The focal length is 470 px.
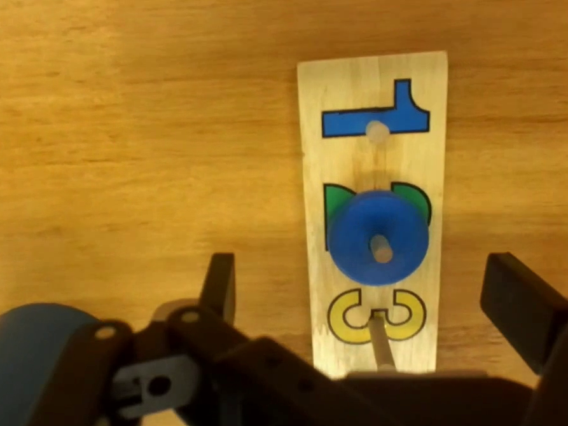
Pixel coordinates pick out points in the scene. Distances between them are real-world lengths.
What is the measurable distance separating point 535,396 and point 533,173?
132mm

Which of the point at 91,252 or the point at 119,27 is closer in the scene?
the point at 119,27

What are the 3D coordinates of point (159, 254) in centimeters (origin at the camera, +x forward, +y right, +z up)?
(20.4, -5.5, -1.8)

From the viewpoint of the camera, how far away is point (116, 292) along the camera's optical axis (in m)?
0.210

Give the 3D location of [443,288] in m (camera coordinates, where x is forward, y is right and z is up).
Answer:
(0.205, 0.070, -0.033)

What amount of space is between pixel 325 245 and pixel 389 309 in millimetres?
40

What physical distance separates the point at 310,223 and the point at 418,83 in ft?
0.221

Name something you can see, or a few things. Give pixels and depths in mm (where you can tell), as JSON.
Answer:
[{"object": "wooden stand", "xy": [341, 163], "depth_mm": 183}, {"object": "blue ring", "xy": [351, 241]}]

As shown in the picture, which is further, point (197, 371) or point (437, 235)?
point (437, 235)

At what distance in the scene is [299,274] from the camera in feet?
0.671

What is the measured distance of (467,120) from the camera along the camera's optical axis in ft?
0.597

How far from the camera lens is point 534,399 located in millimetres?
78

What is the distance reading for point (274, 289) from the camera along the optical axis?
20.7 centimetres

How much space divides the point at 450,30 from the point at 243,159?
0.091 meters

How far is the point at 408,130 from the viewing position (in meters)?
0.177

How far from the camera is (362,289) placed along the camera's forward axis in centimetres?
19.6

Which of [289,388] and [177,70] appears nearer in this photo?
[289,388]

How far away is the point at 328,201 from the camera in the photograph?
0.615 feet
